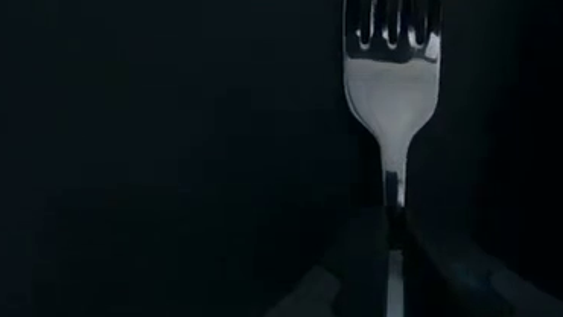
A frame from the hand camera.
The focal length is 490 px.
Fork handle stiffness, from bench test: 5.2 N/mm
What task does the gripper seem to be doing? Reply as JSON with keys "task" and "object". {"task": "grasping or picking up", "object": "fork"}
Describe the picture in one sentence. A dim wrist-camera view of a shiny metal fork against a very dark background, with the gripper's fingers around its handle at the bottom.
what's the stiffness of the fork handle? The fork handle's stiffness is 5.2 N/mm.
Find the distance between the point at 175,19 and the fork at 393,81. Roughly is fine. Around 5 cm
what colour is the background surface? very dark, almost black
